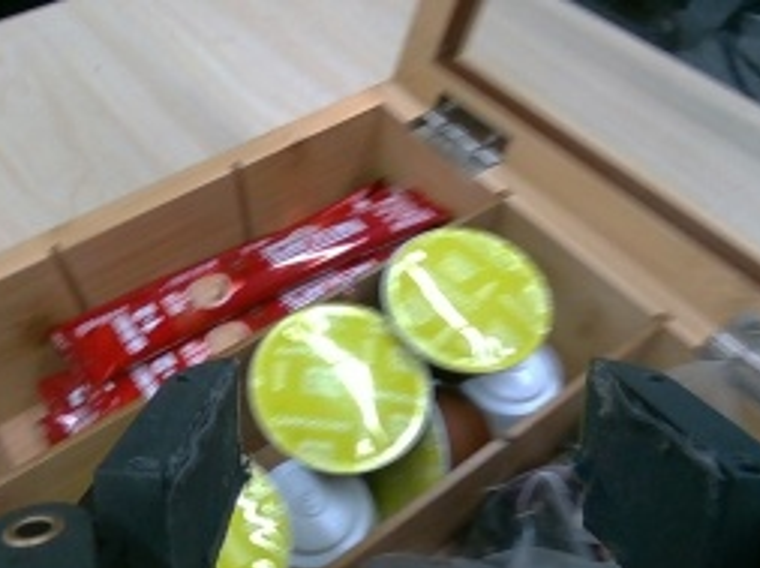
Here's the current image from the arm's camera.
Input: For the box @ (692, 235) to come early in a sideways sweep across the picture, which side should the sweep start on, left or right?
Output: Right.
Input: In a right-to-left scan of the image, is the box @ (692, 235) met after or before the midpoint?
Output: Before.
